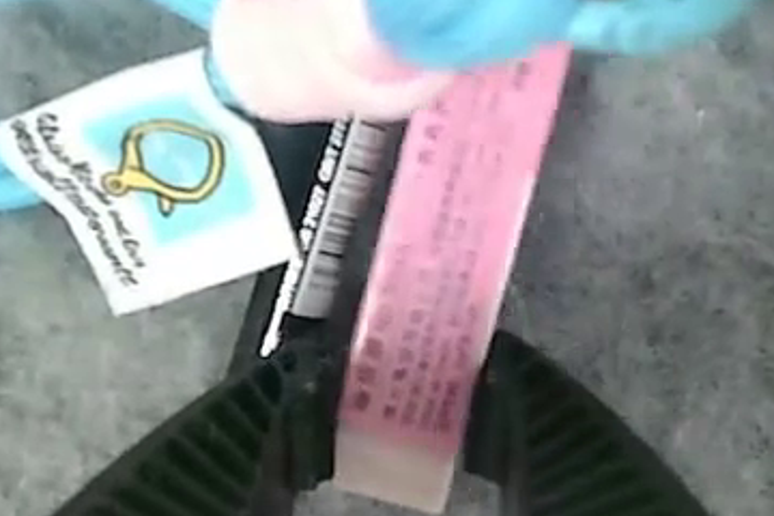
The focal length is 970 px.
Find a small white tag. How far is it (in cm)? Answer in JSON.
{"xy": [160, 181], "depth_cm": 11.9}
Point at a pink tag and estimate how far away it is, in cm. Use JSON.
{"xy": [476, 142], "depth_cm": 11.1}
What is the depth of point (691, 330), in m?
0.13
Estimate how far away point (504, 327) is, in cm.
13.0
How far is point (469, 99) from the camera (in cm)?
11.1
